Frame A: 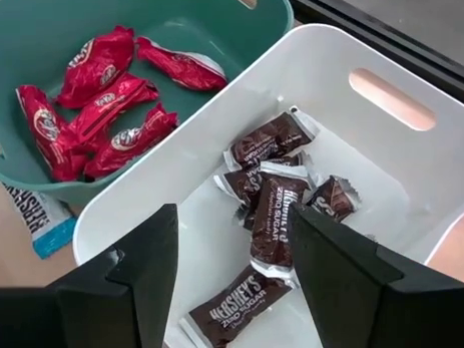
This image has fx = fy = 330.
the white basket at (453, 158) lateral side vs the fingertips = right
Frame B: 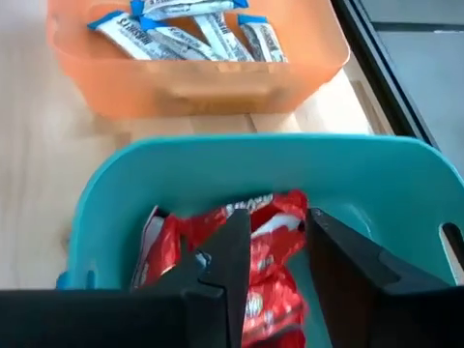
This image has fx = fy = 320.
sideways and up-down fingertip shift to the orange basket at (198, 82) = left 0.05 m, up 0.04 m
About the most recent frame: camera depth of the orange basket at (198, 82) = 0.20 m
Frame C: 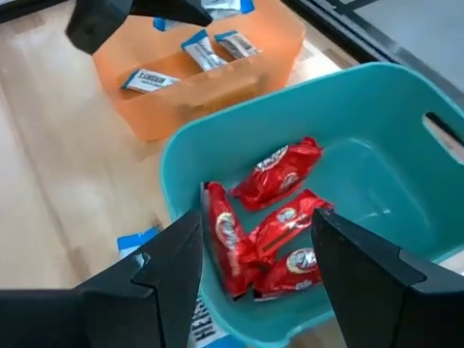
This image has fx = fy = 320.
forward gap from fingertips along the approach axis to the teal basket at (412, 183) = 0.15 m
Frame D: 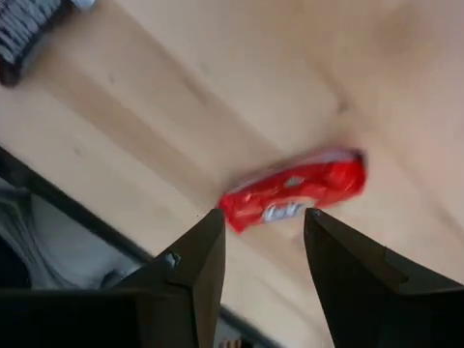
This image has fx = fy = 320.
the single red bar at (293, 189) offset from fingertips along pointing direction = 0.06 m
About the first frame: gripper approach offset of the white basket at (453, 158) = 0.08 m
